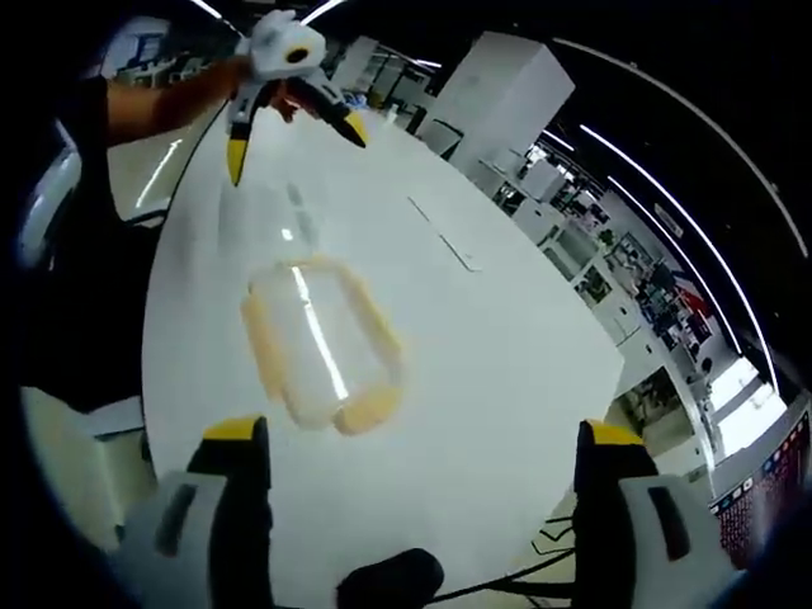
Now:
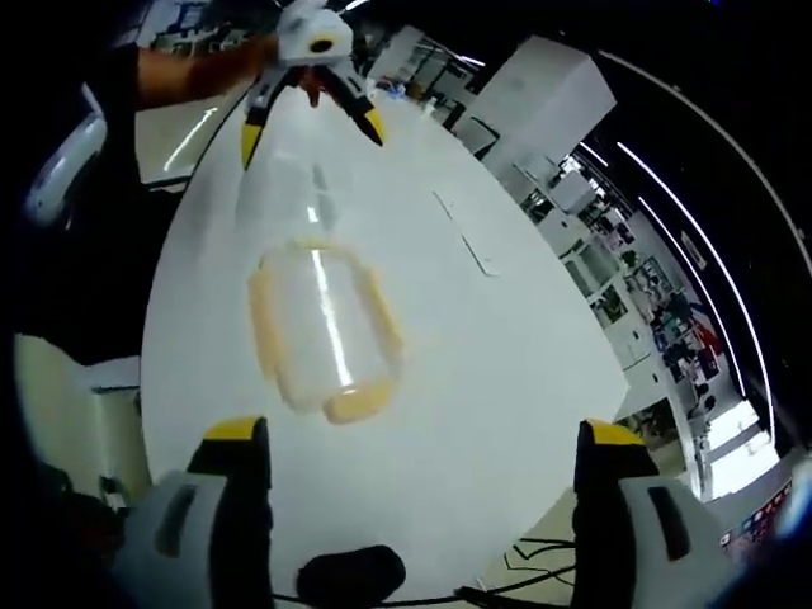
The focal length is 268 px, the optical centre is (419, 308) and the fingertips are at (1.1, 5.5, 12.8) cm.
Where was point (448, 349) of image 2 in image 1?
[445, 350]
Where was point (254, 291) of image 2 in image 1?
[248, 315]
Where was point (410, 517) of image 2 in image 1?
[434, 517]
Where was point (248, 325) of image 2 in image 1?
[245, 349]
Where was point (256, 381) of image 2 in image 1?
[261, 401]
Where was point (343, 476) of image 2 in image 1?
[361, 486]
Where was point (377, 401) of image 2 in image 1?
[382, 410]
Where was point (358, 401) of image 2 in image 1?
[365, 411]
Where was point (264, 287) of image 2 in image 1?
[257, 310]
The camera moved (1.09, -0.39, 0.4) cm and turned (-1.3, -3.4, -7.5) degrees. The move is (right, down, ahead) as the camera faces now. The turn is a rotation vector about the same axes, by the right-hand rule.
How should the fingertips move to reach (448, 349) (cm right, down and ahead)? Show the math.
Match in image 1: (445, 350)
Lens distortion: small
Corrected for the turn = (445, 350) rotated by (1.3, 3.4, 7.5) degrees = (456, 348)
Disparity in x = 456 - 448 = 8 px, too small to triangulate
Depth by eye ~ 37.1 cm
Right of the camera ~ 4.1 cm
Down from the camera ~ 5.8 cm
Offset = (right, down, depth) - fingertips = (4.1, 5.8, 37.1) - (1.1, 5.5, 12.8) = (3.0, 0.3, 24.3) cm
Would the fingertips close on that exact spot? no
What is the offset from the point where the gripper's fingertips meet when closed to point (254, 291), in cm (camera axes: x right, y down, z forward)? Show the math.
Match in image 1: (248, 315)
Lens distortion: too large to triangulate
Depth by eye ~ 25.9 cm
Right of the camera ~ -18.5 cm
Down from the camera ~ -1.9 cm
Offset = (right, down, depth) - fingertips = (-18.5, -1.9, 25.9) - (1.1, 5.5, 12.8) = (-19.6, -7.4, 13.1) cm
Would the fingertips close on that exact spot? no
